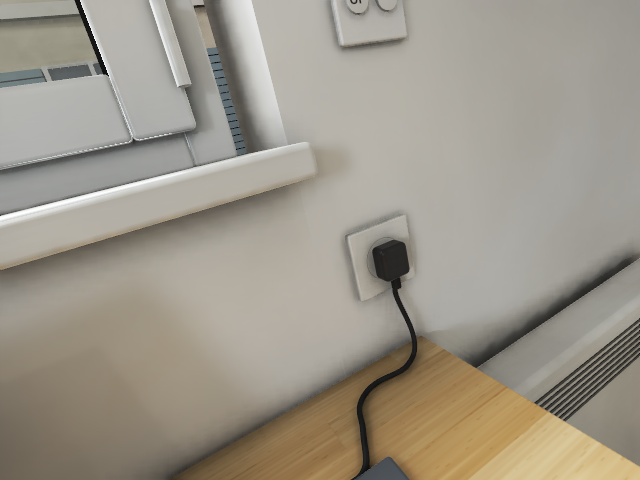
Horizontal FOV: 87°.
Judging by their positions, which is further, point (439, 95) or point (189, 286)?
point (439, 95)

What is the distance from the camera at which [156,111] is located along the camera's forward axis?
13.02 inches

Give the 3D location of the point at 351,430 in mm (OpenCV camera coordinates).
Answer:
(32, 191, 337)

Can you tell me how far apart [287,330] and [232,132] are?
5110 mm

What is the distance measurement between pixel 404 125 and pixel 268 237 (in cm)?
20.3

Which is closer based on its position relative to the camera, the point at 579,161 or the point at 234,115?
the point at 579,161

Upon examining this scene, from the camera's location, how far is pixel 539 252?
0.546 meters

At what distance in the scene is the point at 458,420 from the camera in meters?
0.320

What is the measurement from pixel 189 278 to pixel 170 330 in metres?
0.052

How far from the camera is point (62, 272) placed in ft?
0.877

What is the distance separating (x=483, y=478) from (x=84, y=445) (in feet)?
1.112

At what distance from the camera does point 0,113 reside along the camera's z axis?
282mm

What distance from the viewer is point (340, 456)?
31.3cm

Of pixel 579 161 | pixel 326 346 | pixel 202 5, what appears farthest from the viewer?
pixel 202 5

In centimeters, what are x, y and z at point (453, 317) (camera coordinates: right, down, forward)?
(19.1, 11.1, 48.1)

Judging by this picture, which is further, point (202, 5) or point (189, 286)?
point (202, 5)

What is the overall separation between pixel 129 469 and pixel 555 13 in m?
0.747

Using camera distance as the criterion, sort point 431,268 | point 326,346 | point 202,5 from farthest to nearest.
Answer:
point 202,5 > point 431,268 > point 326,346

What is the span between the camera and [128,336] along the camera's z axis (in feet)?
0.973

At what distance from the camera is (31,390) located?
0.272m

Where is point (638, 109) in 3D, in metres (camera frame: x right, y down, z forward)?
(0.571, -0.234, 0.603)

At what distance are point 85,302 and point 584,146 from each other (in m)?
0.713

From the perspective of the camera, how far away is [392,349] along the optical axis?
0.440 m
